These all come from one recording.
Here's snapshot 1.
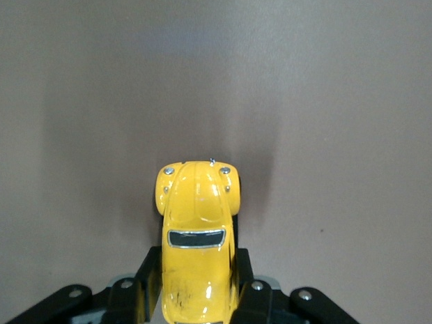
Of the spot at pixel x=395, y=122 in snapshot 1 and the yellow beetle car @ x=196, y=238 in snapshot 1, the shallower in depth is the yellow beetle car @ x=196, y=238 in snapshot 1.
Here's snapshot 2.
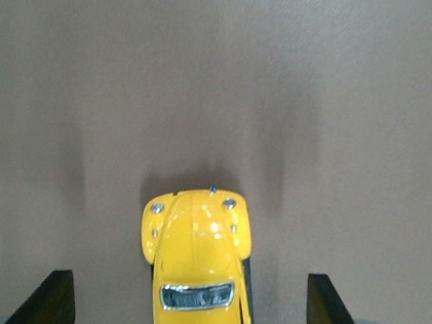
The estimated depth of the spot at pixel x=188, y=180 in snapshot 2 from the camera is 18.6 centimeters.
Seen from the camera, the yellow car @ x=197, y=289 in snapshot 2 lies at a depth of 15.5 centimeters.
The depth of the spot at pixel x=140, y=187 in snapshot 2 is 18.7 centimeters.
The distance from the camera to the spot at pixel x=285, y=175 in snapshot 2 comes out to 18.6 centimeters.
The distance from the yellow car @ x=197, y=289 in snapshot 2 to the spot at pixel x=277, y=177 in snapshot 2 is 6.3 centimeters.
